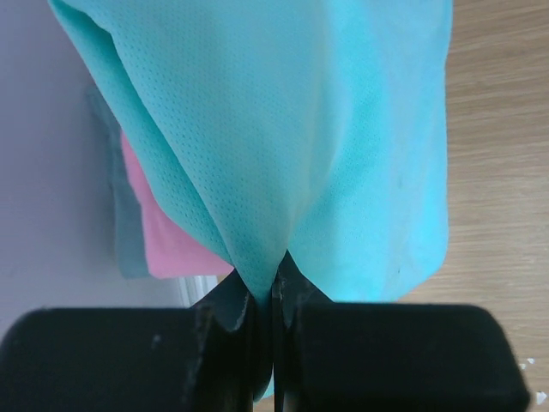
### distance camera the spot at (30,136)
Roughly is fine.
26 cm, roughly.

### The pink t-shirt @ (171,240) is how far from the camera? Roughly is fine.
It's roughly 27 cm from the lens.

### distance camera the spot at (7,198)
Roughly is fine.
24 cm, roughly.

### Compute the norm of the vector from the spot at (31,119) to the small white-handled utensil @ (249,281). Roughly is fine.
I don't see the small white-handled utensil anywhere in the frame.

